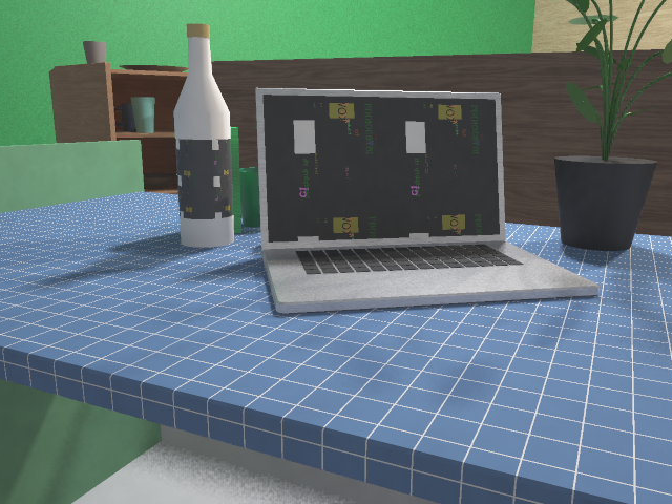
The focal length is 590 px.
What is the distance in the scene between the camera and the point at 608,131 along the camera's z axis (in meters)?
0.839

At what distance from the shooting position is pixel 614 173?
790mm

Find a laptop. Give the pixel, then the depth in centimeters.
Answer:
(390, 203), 80.9 centimeters

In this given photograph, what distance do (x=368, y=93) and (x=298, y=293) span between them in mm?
343

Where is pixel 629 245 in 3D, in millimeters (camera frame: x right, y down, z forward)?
(426, -10, 843)

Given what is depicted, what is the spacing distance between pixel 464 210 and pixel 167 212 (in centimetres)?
58.0

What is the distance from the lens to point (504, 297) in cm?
60.2

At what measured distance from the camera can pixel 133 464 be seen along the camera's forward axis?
4.810 ft

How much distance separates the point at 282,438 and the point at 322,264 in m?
0.341

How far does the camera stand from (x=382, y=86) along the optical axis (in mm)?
1420

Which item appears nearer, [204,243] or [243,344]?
[243,344]

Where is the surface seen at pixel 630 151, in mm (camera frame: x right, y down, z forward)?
(615, -210, 1212)

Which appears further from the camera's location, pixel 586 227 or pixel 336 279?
pixel 586 227

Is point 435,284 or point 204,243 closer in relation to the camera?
point 435,284

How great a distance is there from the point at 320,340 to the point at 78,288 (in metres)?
0.305

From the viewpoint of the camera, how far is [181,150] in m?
0.818

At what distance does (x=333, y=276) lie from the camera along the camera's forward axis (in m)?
0.651

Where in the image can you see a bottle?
(203,150)

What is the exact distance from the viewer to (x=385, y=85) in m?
1.416
